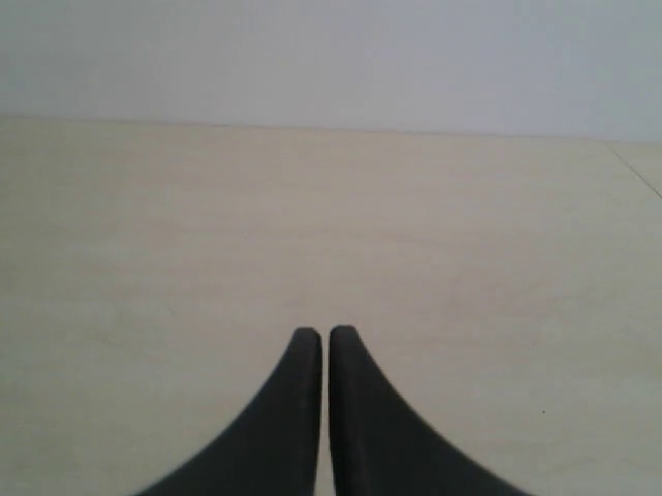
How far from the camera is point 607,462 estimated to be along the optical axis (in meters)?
0.292

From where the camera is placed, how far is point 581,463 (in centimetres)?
29.0

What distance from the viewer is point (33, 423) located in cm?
29.7

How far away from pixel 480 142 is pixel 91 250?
47.1 cm

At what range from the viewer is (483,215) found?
1.659ft

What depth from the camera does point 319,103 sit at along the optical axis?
64.9cm

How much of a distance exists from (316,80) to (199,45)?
0.143 meters

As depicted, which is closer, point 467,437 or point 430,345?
point 467,437

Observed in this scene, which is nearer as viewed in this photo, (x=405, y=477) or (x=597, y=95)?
(x=405, y=477)

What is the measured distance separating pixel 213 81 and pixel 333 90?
5.86 inches

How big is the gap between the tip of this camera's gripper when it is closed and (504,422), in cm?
23.4

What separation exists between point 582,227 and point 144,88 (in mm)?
526

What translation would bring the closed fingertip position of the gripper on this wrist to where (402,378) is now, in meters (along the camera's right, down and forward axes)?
(0.048, 0.067, 0.214)

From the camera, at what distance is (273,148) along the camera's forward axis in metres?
0.615

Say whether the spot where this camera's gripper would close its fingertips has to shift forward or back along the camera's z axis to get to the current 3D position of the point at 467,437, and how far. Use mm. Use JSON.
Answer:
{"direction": "forward", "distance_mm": 181}

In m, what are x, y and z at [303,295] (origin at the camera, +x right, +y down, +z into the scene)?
(-0.020, 0.052, 0.398)

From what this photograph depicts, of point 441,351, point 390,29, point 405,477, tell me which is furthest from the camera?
point 390,29

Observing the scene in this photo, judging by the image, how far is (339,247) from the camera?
45.2cm

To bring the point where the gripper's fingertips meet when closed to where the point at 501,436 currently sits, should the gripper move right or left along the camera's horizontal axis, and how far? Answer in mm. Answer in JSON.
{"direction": "right", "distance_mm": 101}

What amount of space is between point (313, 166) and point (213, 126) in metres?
0.167

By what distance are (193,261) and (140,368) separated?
0.368 feet

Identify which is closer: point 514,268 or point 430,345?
point 430,345

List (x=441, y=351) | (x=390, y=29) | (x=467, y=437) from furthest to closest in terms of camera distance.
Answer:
(x=390, y=29) → (x=441, y=351) → (x=467, y=437)

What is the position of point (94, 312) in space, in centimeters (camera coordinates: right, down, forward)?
(-17.1, 6.2, 37.4)

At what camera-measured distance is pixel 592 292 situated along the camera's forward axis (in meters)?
0.415

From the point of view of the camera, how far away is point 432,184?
1.823 feet

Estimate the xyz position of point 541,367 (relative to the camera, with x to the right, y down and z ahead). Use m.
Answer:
(0.144, 0.095, 0.349)
